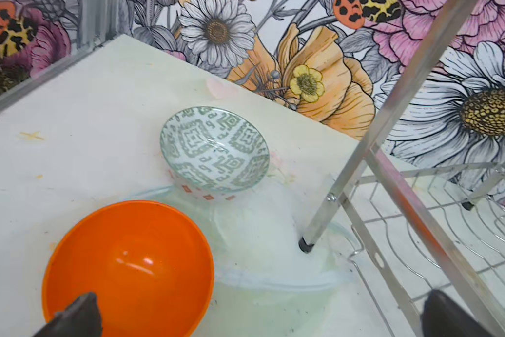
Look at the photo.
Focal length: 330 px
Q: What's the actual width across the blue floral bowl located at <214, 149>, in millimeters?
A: 106
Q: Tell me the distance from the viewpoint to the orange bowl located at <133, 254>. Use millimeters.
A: 271
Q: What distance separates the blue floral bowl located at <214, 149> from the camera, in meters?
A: 0.403
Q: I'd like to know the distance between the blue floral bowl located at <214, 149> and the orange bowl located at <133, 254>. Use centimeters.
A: 15.7
